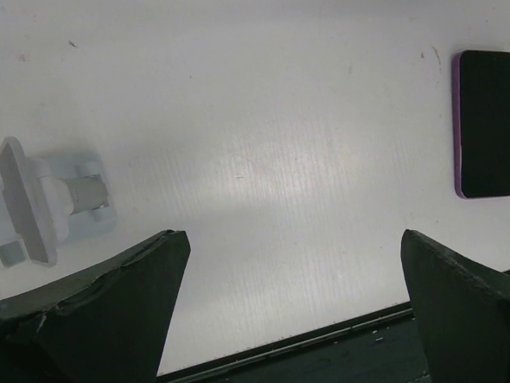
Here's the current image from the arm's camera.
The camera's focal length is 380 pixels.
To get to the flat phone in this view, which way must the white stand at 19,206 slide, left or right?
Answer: Right
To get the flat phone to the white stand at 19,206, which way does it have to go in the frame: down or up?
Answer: Down
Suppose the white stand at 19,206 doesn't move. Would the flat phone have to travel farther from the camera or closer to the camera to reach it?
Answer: Closer
